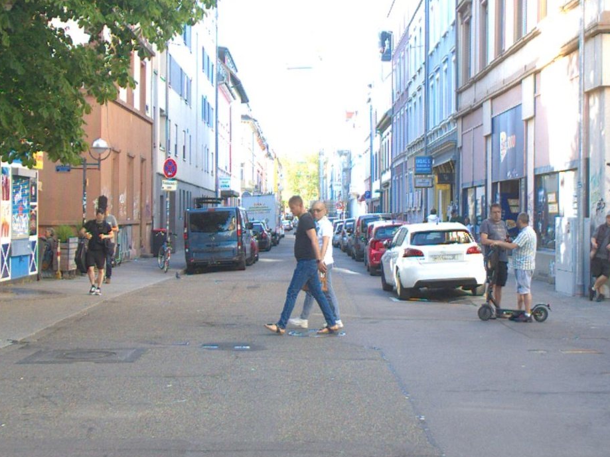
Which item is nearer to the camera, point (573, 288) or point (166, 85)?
point (573, 288)

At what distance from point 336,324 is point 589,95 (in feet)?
31.5

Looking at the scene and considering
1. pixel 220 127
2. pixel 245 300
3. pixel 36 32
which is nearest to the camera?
pixel 36 32

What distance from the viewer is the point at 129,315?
17.3m

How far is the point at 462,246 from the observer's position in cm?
2138

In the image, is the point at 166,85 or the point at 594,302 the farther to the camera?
the point at 166,85

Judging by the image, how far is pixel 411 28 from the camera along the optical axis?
57545 mm

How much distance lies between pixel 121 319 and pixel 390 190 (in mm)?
56139

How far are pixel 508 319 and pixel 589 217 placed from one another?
16.6 ft

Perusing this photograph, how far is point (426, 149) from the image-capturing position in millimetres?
49347

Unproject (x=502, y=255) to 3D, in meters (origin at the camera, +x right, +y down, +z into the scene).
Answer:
(3.18, 0.42, 17.27)

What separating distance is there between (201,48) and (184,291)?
137 feet

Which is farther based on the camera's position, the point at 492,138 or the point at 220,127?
the point at 220,127

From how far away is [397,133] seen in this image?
66824mm

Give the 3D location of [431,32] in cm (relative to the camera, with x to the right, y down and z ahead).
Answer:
(574, -844, 4834)

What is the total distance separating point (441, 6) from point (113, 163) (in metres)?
17.2

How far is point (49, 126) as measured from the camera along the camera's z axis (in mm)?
21482

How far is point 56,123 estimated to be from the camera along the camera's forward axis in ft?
69.7

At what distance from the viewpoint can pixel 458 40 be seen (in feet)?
127

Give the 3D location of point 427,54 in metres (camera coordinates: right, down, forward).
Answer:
(5.62, -7.66, 49.27)

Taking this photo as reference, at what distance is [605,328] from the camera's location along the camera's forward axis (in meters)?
15.6

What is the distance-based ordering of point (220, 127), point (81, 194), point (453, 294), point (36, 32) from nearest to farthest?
point (36, 32)
point (453, 294)
point (81, 194)
point (220, 127)

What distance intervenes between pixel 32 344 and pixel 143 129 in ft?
89.1
